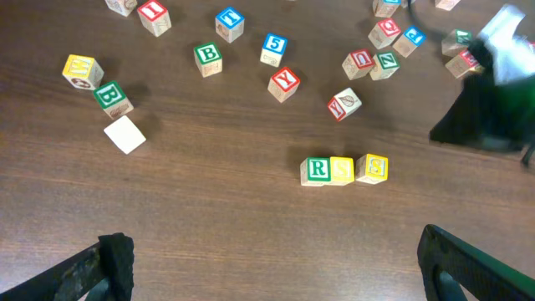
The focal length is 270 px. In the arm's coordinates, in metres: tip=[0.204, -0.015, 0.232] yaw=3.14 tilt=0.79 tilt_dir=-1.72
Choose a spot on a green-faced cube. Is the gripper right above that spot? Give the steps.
Green-faced cube: at (110, 96)
Going straight down, the gripper lands at: (237, 243)
Gap right in the image ≈ -0.161 m
Gap up in the image ≈ 0.168 m
Image right, in the arm's axes = (cos(yaw), sin(yaw)) = (cos(3.14), sin(3.14)) = (-1.000, 0.002)
Image up, in the arm's axes = (-sin(yaw), cos(yaw)) = (-0.002, -1.000)
Move = gap right × image right + gap up × image up = -0.161 × (-1.000, 0.002) + 0.168 × (-0.002, -1.000) = (0.161, -0.168) m
New position = tip + move = (0.204, -0.015) + (0.161, -0.168) = (0.365, -0.183) m
Distance to move = √(0.161² + (-0.168)²) = 0.233 m
Lined up (within 0.02 m)? 0.233 ≥ 0.02, so no
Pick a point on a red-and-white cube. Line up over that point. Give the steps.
Red-and-white cube: at (285, 80)
Going straight down, the gripper lands at: (237, 243)
Gap right in the image ≈ 0.055 m
Gap up in the image ≈ 0.211 m
Image right, in the arm's axes = (cos(yaw), sin(yaw)) = (cos(3.14), sin(3.14)) = (-1.000, 0.002)
Image up, in the arm's axes = (-sin(yaw), cos(yaw)) = (-0.002, -1.000)
Move = gap right × image right + gap up × image up = 0.055 × (-1.000, 0.002) + 0.211 × (-0.002, -1.000) = (-0.055, -0.211) m
New position = tip + move = (0.204, -0.015) + (-0.055, -0.211) = (0.149, -0.226) m
Distance to move = √((-0.055)² + (-0.211)²) = 0.218 m
Lined up before the move (within 0.02 m)? 0.218 ≥ 0.02, so no
